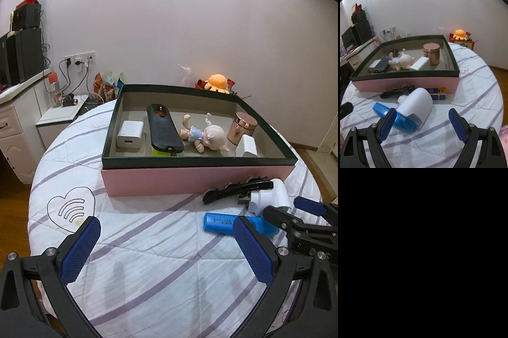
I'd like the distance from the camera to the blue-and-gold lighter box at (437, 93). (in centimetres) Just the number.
14.4

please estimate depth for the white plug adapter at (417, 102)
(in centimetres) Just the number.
10.7

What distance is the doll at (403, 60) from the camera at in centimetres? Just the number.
19.8

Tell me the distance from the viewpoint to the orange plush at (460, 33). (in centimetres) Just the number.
78.3

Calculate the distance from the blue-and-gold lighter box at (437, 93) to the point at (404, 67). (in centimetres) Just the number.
12.1

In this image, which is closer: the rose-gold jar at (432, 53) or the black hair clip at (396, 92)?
black hair clip

